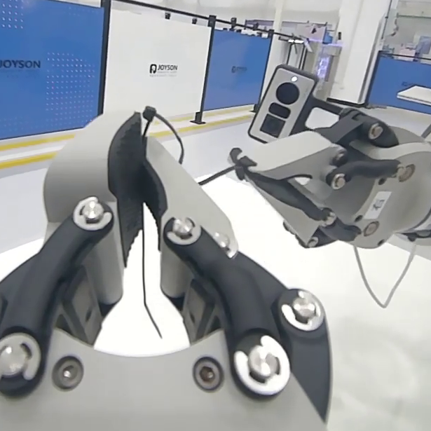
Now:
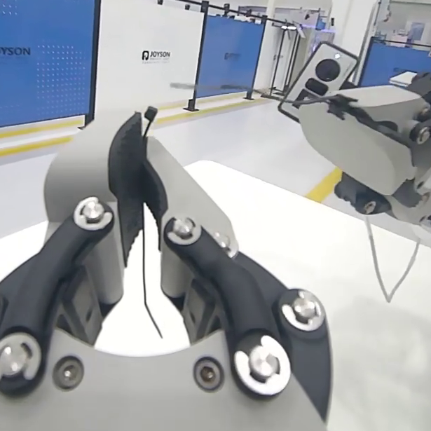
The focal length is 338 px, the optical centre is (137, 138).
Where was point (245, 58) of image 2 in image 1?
[252, 71]
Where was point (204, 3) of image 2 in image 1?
[212, 18]
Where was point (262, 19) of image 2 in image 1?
[269, 33]
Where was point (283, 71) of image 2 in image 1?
hidden
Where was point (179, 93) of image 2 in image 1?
[186, 106]
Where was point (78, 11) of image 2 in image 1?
[87, 25]
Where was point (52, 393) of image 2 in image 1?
on the gripper
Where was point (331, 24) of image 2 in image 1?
[338, 38]
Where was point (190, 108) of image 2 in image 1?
[198, 121]
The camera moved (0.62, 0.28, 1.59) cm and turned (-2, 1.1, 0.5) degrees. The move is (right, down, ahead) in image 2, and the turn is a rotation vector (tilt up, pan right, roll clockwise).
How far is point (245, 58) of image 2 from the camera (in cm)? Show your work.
Same point in image 1: (252, 71)
Lens distortion: small
With the camera's turn undone = (252, 71) rotated by (2, -1.1, -0.5) degrees = (245, 58)
Parallax in x = 245 - 245 = 0 px, too small to triangulate
Estimated depth: about 390.3 cm
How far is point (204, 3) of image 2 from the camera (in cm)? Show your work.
Same point in image 1: (212, 18)
Lens distortion: small
With the camera's turn undone = (212, 18) rotated by (2, -1.1, -0.5) degrees = (205, 4)
Parallax in x = 205 - 204 = 1 px, too small to triangulate
Estimated depth: about 319.0 cm
